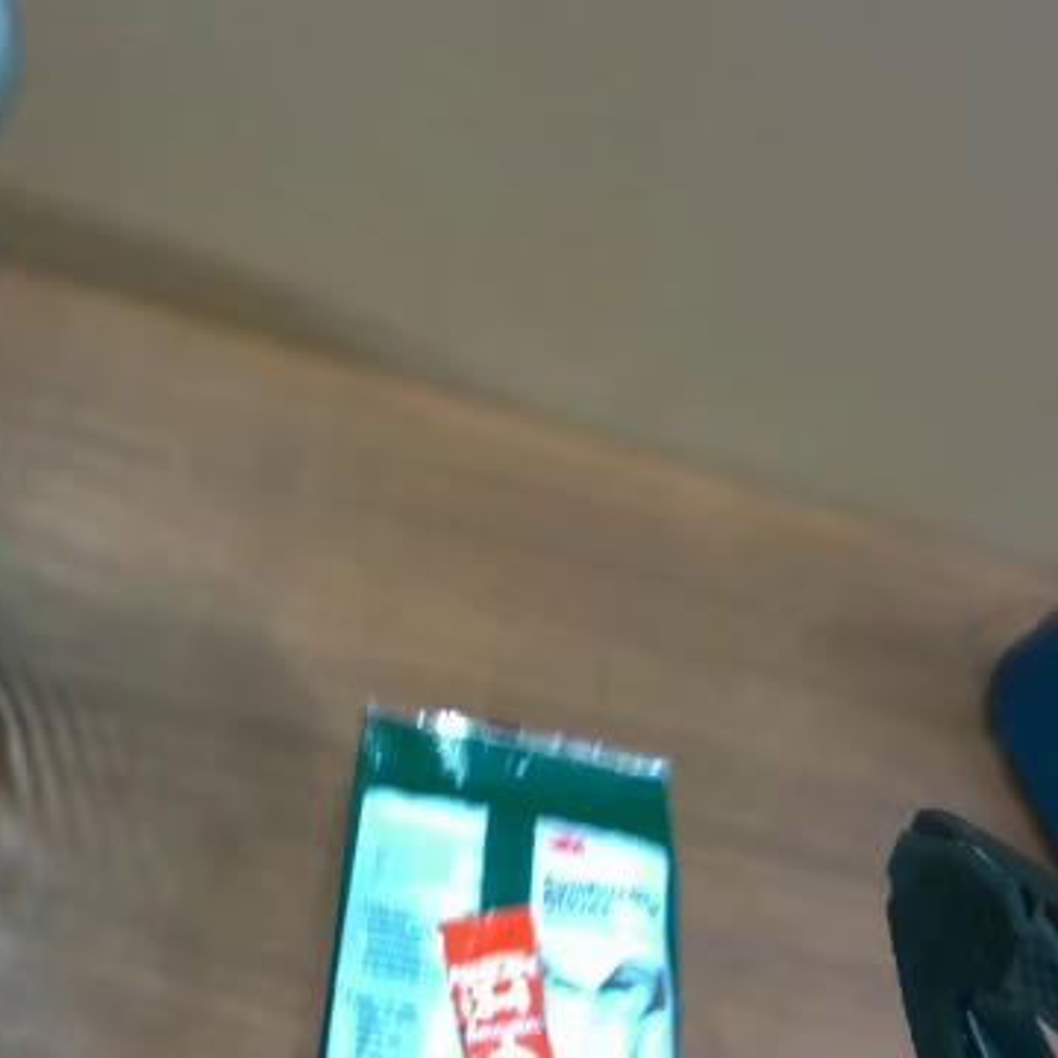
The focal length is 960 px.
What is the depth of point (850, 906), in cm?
40.9
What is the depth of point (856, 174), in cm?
42.2
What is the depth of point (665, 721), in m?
0.450
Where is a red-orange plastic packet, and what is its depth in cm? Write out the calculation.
Location: (492, 953)
Edge pixels: (455, 992), (539, 981)
Size in pixels = √((539 - 455)² + (992 - 981)²) = 85 px
True size ≈ 2.8 cm
Depth = focal length · true size / size in pixels = 960 · 2.8 / 85 = 31.6 cm
